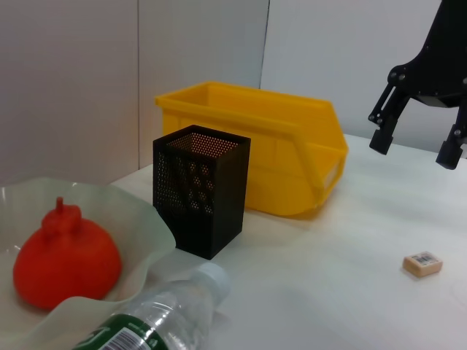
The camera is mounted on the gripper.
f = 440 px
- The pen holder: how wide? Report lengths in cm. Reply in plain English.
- A gripper closing on the pen holder needs an opening of about 9.5 cm.
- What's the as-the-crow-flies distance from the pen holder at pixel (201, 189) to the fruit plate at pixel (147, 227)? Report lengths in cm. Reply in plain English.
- From the pen holder to the fruit plate it is 5.9 cm.
